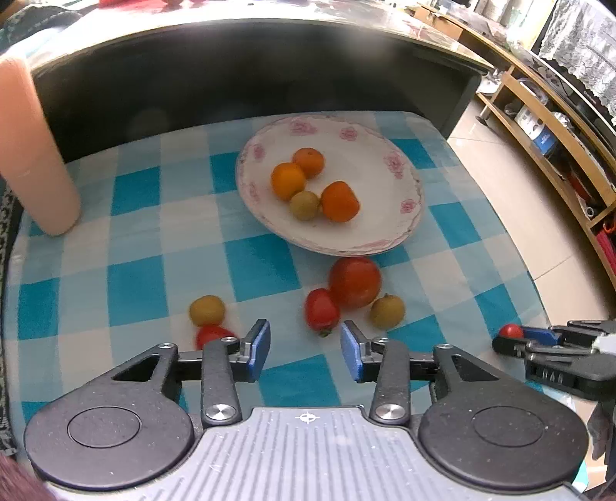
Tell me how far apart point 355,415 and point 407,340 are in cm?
18.8

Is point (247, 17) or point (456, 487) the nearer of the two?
point (456, 487)

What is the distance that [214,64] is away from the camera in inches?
9.26

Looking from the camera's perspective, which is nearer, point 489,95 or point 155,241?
point 155,241

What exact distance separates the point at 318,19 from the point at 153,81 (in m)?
0.183

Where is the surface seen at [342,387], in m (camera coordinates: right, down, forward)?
(0.027, 0.097, 0.206)

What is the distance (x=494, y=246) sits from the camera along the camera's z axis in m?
0.299

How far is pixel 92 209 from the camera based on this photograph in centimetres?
23.7

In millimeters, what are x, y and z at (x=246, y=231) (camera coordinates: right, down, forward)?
(-55, -27, 256)

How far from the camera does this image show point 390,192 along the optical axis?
29.0 centimetres

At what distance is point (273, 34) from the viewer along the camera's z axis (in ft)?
0.730

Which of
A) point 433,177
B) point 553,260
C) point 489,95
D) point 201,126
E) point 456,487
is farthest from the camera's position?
point 489,95

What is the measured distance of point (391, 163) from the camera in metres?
0.298

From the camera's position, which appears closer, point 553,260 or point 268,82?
point 268,82

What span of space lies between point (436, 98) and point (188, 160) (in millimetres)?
373

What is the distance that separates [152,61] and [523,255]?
1.007 metres

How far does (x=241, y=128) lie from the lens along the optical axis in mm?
312

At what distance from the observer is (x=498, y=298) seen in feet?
0.870

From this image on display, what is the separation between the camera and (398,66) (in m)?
0.298

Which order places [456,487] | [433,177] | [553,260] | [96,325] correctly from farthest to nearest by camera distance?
[553,260] > [433,177] > [96,325] > [456,487]

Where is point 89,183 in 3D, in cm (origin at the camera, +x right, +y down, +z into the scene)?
(-24.8, -8.8, 24.9)

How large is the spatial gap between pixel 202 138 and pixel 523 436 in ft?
1.179

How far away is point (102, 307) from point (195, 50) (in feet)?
0.838
